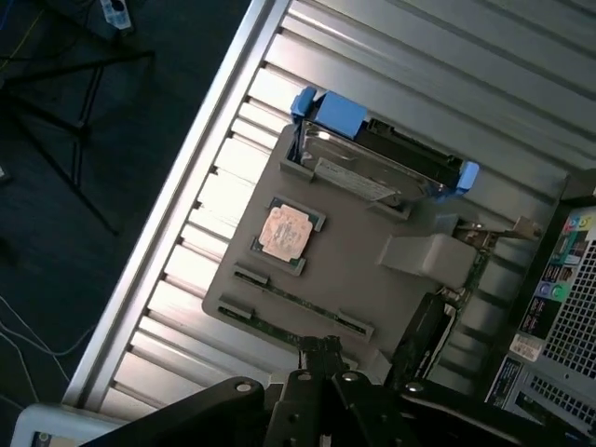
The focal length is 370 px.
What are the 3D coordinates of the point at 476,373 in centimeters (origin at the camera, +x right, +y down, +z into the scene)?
(18.3, 14.9, 37.1)

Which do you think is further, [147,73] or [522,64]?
[147,73]

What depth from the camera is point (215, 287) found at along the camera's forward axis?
364mm

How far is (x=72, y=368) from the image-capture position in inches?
46.68

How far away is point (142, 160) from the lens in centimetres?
119.2

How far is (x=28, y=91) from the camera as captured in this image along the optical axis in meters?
1.189

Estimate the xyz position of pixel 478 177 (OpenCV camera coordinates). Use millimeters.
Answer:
(188, -53, 378)

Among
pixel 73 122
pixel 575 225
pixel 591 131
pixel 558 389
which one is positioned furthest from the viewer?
pixel 73 122

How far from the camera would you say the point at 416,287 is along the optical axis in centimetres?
36.5

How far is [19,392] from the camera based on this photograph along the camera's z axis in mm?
1200

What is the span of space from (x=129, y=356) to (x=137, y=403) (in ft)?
0.158

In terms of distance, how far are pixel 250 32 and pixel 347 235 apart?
0.759 ft

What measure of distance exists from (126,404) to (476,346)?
1.185 feet

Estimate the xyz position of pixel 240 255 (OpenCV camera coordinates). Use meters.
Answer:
(-0.056, 0.027, 0.363)

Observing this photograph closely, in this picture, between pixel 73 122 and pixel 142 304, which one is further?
pixel 73 122

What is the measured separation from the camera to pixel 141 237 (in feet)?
1.215

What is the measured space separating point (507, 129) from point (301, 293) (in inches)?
10.77

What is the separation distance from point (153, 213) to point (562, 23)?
0.468 meters

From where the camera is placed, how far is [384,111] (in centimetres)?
37.7

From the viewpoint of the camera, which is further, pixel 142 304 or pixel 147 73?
pixel 147 73

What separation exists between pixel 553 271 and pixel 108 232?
1207 mm

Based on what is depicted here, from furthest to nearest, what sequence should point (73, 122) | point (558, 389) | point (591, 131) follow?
1. point (73, 122)
2. point (591, 131)
3. point (558, 389)

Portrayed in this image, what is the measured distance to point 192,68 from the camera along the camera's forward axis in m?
1.199
